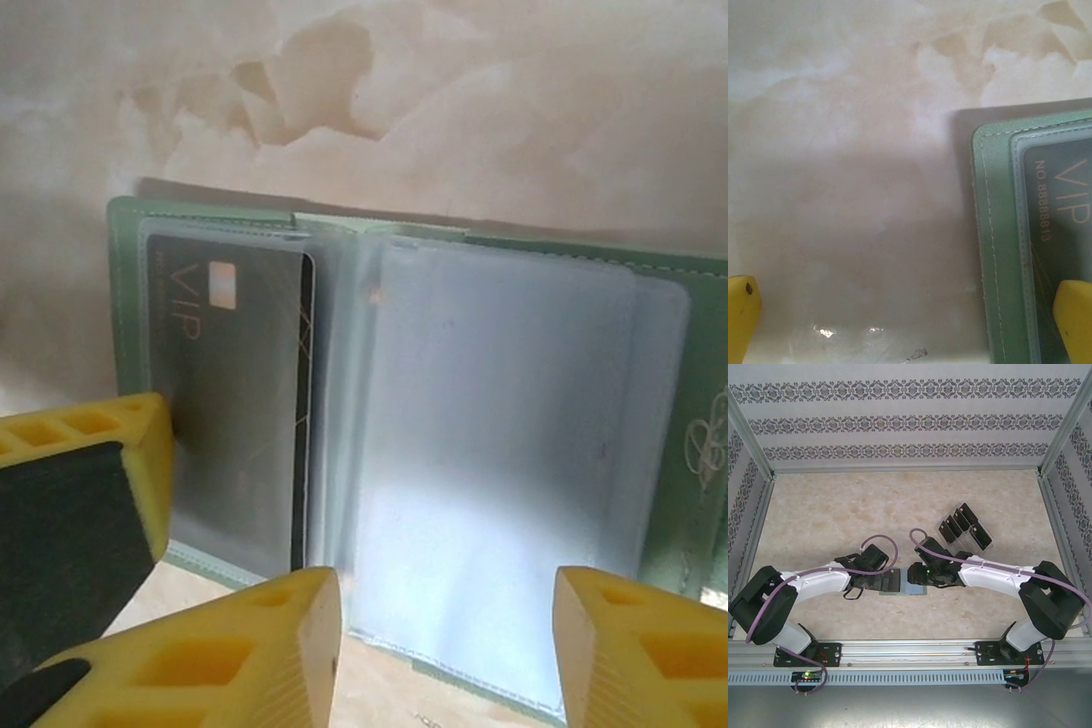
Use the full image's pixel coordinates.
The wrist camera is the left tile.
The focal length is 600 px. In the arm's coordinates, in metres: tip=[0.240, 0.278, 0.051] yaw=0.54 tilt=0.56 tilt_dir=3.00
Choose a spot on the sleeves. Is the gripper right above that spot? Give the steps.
Sleeves: pixel (489, 456)
Where the gripper would land: (527, 513)
Gap right in the image ≈ -0.009 m
Gap up in the image ≈ 0.012 m
Image right, in the arm's axes = (cos(yaw), sin(yaw)) = (cos(0.54), sin(0.54)) = (0.858, 0.514)
Image up, in the arm's axes = (-sin(yaw), cos(yaw)) = (-0.514, 0.858)
Move = gap right · image right + gap up · image up = -0.009 · (0.858, 0.514) + 0.012 · (-0.514, 0.858) = (-0.014, 0.006) m
Target = tip + move = (0.240, 0.278) + (-0.014, 0.006) = (0.226, 0.284) m
Length of the move = √((-0.014)² + 0.006²) = 0.015 m
Lined up (within 0.02 m)? 0.015 < 0.02, so yes
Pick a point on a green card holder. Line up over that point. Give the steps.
Green card holder: pixel (709, 379)
Where the gripper would land: (527, 513)
Gap right in the image ≈ 0.035 m
Gap up in the image ≈ 0.031 m
Image right, in the arm's axes = (cos(yaw), sin(yaw)) = (cos(0.54), sin(0.54)) = (0.858, 0.514)
Image up, in the arm's axes = (-sin(yaw), cos(yaw)) = (-0.514, 0.858)
Move = gap right · image right + gap up · image up = 0.035 · (0.858, 0.514) + 0.031 · (-0.514, 0.858) = (0.014, 0.045) m
Target = tip + move = (0.240, 0.278) + (0.014, 0.045) = (0.254, 0.323) m
Length of the move = √(0.014² + 0.045²) = 0.047 m
Lined up already (within 0.02 m)? 0.047 ≥ 0.02, so no
